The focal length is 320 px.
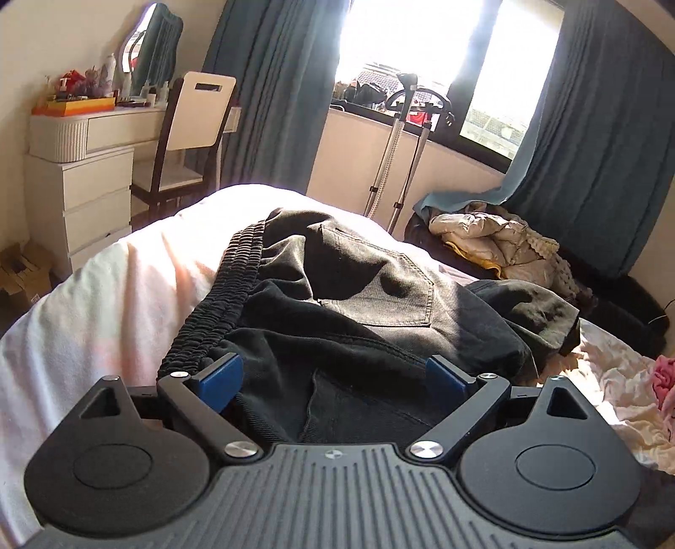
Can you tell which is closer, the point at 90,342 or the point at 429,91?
the point at 90,342

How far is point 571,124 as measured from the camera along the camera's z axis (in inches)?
47.91

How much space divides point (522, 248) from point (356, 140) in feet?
3.453

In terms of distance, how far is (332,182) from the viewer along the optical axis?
178.8 cm

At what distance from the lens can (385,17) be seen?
56.66 inches

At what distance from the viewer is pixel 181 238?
0.438 m

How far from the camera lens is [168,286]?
344mm

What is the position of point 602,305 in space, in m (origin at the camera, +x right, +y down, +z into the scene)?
(1.182, 0.101, 1.006)

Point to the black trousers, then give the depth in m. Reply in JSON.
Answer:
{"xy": [363, 304], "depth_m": 0.408}

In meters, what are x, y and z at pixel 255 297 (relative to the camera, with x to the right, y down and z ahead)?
(-0.079, 0.016, 0.316)

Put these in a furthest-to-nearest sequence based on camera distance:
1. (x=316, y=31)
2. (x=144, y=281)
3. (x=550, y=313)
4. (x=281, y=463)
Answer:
(x=316, y=31) → (x=550, y=313) → (x=144, y=281) → (x=281, y=463)

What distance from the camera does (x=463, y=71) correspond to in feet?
4.747

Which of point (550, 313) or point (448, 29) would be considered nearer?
point (550, 313)

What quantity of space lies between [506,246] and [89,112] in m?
1.726

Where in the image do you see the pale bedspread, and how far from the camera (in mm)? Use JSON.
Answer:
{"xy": [97, 304], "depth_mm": 267}

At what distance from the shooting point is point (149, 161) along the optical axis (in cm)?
115.7

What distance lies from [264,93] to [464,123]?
3.921ft

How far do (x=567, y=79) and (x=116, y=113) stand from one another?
6.972 feet

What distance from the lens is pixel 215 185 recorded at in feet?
5.464
